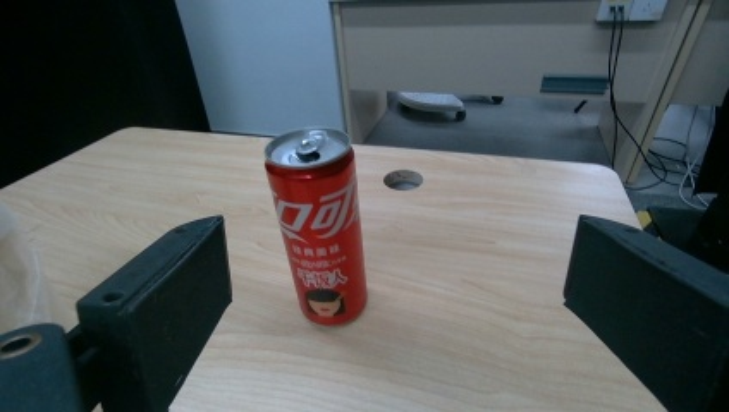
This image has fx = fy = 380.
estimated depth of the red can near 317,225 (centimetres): 23.4
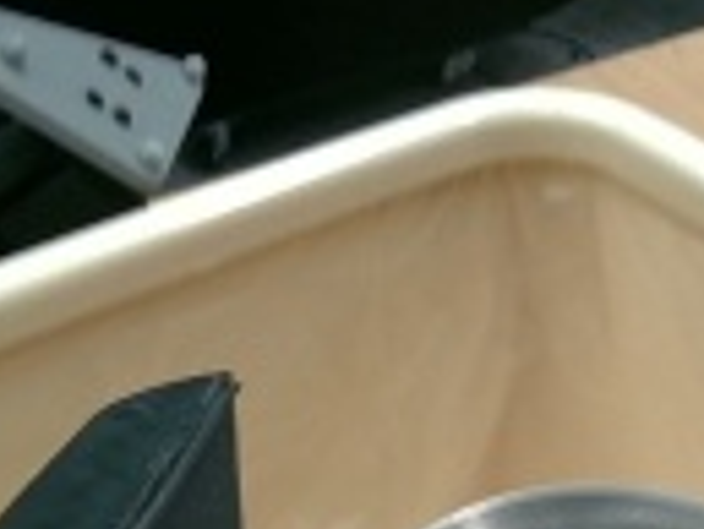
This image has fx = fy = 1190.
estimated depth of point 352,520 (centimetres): 26.6
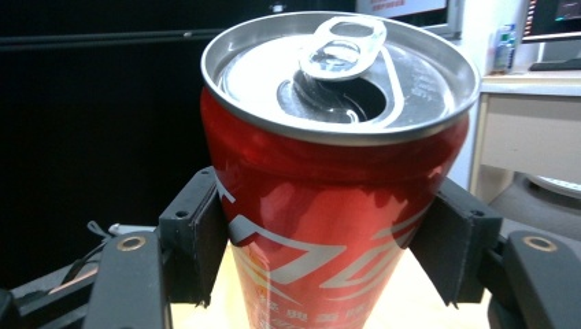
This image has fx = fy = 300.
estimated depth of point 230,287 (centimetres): 48.1
